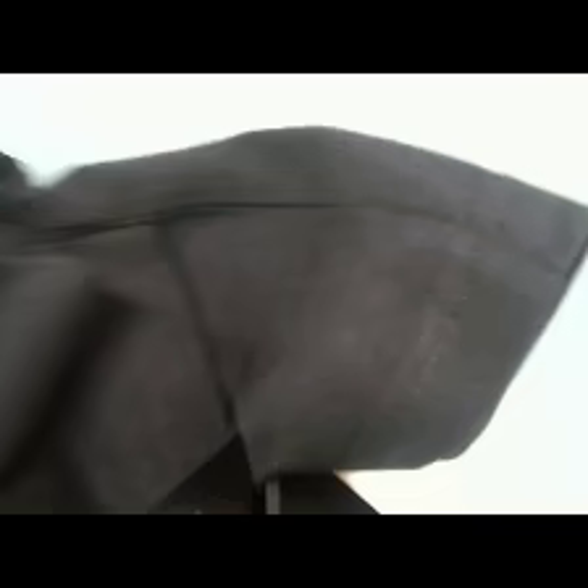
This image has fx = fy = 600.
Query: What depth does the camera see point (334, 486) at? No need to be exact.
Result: around 145 mm
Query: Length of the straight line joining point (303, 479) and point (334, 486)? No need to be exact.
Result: around 9 mm
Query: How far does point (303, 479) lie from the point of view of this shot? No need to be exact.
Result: around 150 mm
